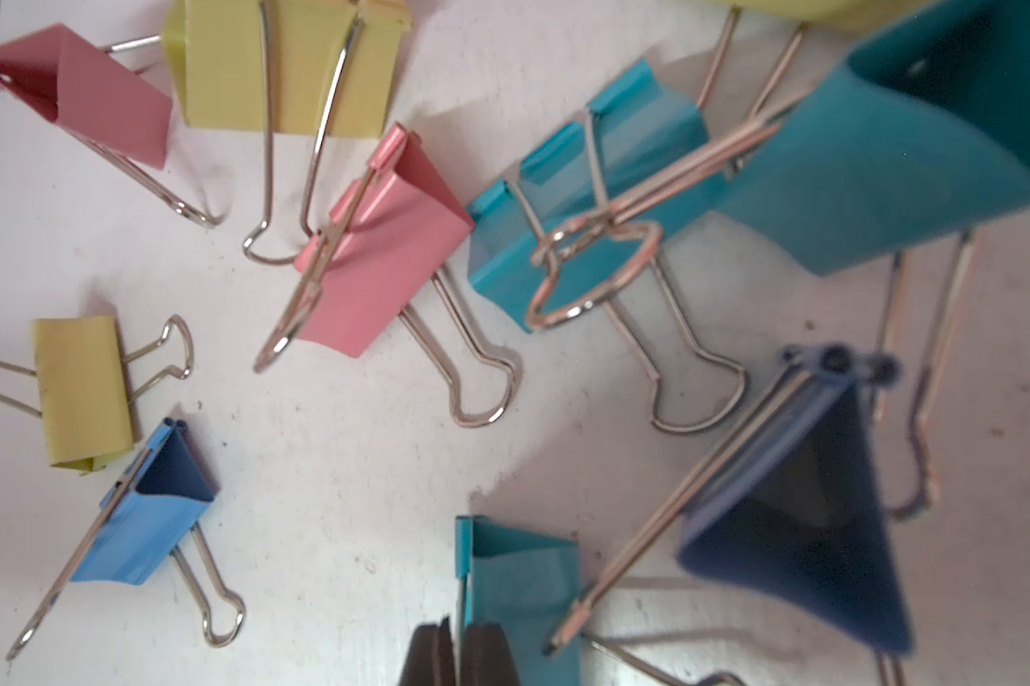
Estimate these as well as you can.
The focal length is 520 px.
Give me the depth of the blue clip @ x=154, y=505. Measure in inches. 7 inches.
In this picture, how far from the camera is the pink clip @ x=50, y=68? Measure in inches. 6 inches.
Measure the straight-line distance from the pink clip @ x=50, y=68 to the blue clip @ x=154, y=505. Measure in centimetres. 12 centimetres.
